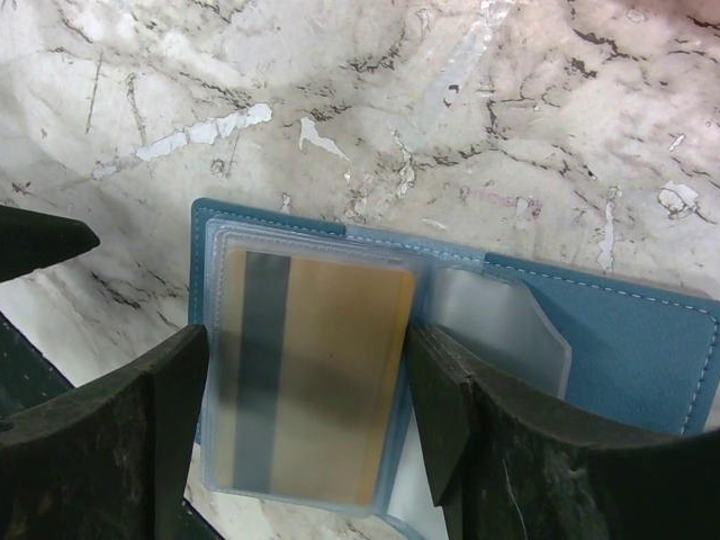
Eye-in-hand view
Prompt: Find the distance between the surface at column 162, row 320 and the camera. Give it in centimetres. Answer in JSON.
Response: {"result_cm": 19.8}

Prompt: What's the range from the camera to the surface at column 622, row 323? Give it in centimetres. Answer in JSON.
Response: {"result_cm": 12.8}

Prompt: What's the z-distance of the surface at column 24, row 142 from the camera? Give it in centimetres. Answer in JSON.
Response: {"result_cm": 20.7}

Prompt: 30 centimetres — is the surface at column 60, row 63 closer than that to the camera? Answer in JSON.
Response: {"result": true}

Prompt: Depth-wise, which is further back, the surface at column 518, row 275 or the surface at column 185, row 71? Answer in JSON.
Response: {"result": "surface at column 185, row 71"}

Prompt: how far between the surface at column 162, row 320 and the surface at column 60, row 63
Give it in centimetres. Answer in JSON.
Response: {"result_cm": 11.1}

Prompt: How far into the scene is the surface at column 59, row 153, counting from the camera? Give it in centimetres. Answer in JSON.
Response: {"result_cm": 20.0}

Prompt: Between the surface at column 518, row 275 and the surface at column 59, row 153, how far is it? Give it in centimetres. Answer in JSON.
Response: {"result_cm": 19.0}

